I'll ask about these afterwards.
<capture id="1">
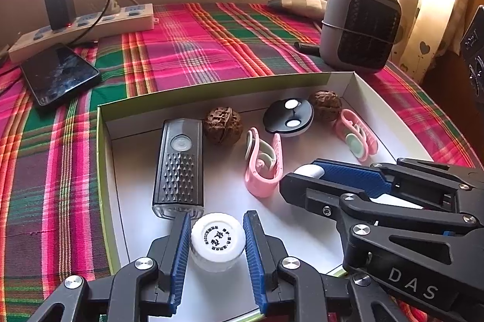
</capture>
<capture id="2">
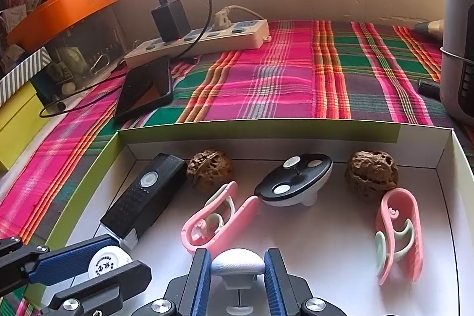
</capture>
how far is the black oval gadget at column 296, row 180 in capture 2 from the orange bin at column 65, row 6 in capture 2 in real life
51.9 cm.
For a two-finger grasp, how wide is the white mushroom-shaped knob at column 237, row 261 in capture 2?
2.0 cm.
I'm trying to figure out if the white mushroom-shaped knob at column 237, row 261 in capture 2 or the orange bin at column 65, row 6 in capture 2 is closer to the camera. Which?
The white mushroom-shaped knob.
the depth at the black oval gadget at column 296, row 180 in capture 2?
13.4 cm.
